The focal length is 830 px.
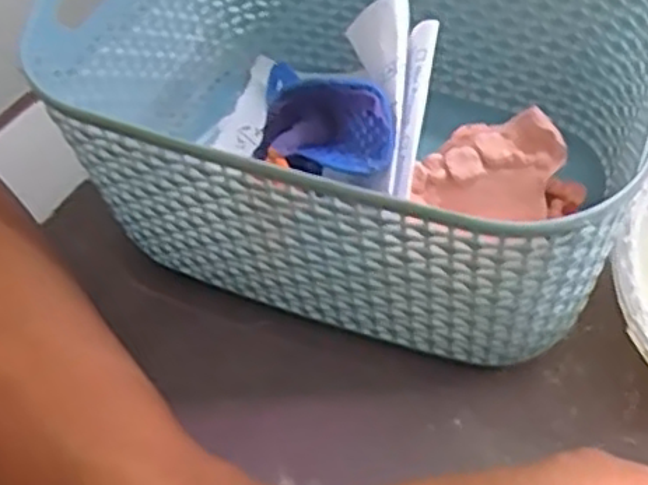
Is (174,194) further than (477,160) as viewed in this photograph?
No

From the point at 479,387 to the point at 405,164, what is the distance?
0.069 metres

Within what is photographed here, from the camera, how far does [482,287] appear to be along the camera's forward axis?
20.0cm

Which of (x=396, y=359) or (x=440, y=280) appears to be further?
(x=396, y=359)

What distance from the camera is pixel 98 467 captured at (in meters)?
0.177

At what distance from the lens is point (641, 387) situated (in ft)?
0.778

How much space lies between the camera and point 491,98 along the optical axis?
0.295m

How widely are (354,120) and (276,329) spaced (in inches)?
2.70

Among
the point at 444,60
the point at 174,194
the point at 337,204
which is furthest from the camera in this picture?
the point at 444,60

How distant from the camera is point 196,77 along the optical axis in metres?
0.301

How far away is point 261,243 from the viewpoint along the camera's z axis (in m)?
0.223

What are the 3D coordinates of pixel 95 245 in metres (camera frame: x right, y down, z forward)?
(-0.076, 0.000, 0.293)

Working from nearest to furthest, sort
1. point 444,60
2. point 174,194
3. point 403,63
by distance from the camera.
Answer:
point 174,194 → point 403,63 → point 444,60

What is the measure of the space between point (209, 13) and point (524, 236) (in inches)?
6.59

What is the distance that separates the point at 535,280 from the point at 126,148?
0.344 feet

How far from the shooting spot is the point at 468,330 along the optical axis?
0.725 feet

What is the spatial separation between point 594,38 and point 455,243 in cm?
11.2

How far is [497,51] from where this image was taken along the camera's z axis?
11.08 inches

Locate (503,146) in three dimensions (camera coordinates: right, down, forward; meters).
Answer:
(0.056, -0.030, 0.255)

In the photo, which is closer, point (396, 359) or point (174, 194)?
point (174, 194)

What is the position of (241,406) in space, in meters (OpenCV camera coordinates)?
(-0.023, 0.047, 0.248)

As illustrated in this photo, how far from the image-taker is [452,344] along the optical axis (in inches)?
9.09
